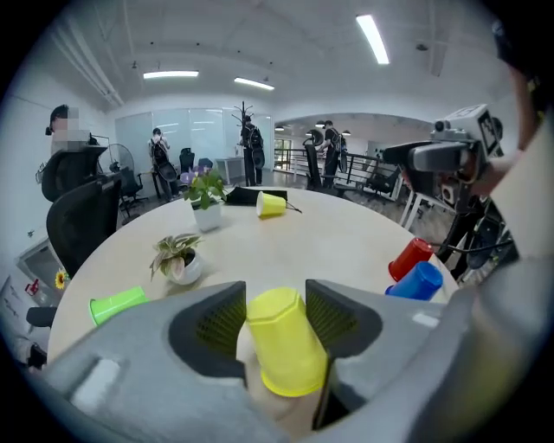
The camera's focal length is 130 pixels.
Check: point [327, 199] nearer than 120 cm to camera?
Yes.
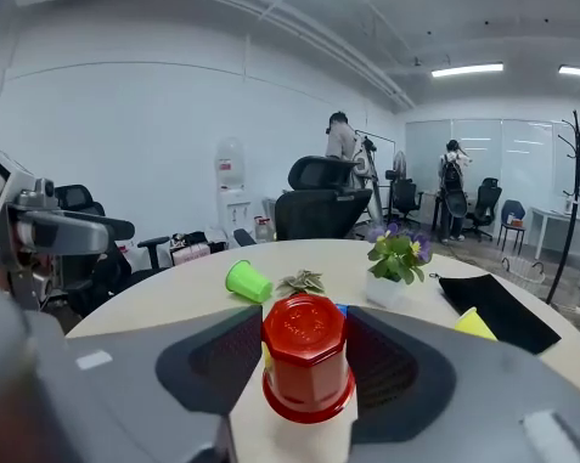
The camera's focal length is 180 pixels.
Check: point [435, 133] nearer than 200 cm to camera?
No.
